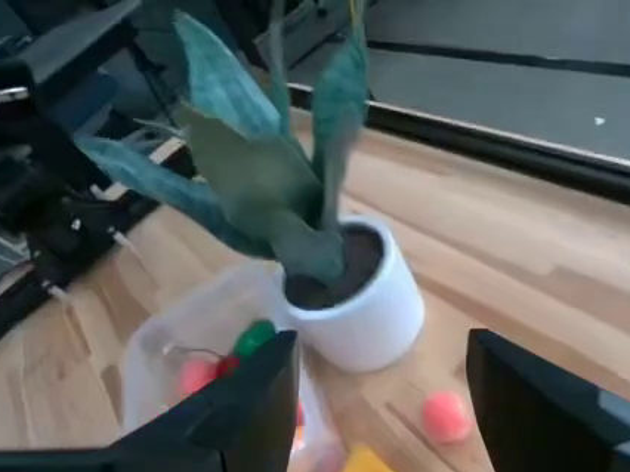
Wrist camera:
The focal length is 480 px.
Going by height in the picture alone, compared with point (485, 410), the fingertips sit higher.
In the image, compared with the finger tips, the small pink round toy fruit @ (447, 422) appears lower.
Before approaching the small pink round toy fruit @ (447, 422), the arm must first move 5.1 cm right and 13.4 cm down.
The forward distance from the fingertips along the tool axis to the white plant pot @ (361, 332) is 19.4 cm.
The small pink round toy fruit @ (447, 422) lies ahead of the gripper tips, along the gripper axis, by 14.4 cm.
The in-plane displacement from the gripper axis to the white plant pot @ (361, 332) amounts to 0.1 cm right and 10.0 cm down.
